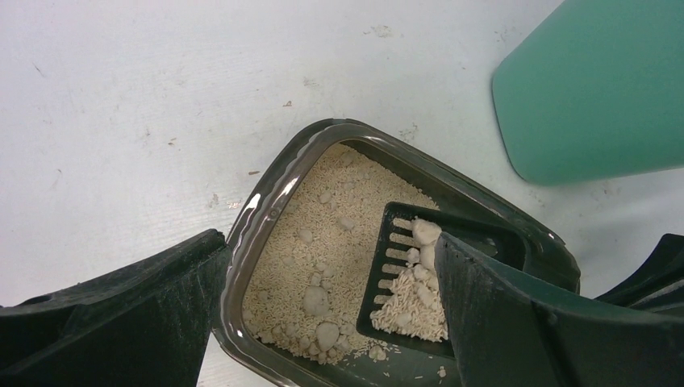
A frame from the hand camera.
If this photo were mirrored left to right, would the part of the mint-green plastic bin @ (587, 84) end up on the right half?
no
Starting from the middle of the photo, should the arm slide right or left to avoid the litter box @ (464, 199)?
left
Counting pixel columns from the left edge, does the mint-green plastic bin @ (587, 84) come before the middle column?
no
